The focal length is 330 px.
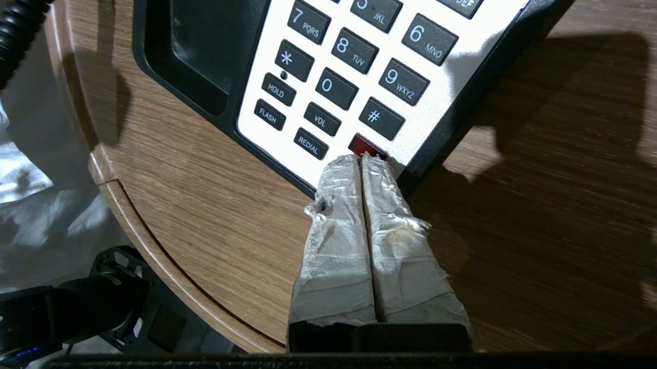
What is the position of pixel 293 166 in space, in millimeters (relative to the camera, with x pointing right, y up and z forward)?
(-16, 7, 134)

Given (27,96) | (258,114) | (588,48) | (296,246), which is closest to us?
(588,48)

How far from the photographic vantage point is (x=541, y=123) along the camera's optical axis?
0.378 feet

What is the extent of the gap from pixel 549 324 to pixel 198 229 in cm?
19.9

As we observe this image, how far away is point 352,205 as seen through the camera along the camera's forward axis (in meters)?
0.096

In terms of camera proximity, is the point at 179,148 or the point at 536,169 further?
the point at 179,148

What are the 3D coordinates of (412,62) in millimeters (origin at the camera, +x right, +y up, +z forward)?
(25, 38, 102)

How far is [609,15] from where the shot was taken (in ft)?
0.321

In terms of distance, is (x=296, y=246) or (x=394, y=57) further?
(x=296, y=246)

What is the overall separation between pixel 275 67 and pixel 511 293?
0.441 ft

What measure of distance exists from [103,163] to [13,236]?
0.419 m

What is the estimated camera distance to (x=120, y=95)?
207mm

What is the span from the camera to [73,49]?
0.210 meters

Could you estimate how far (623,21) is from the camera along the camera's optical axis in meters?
0.097

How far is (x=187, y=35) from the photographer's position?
147mm

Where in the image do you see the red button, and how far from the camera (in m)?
(365,145), 0.117 m

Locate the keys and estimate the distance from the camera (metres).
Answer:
(339, 87), 0.114 metres

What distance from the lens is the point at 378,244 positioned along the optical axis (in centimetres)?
8.4

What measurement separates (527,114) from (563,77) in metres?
0.015
